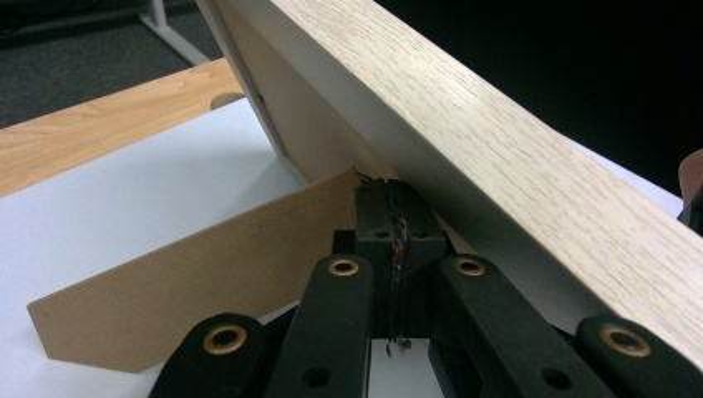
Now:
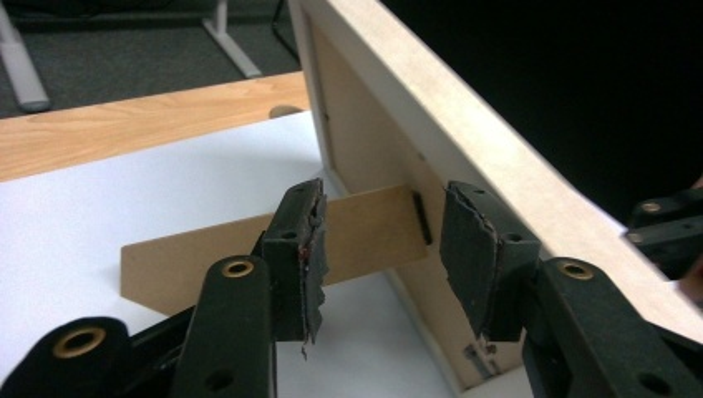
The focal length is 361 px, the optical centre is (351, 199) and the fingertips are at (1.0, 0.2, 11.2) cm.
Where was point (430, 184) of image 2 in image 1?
[374, 163]
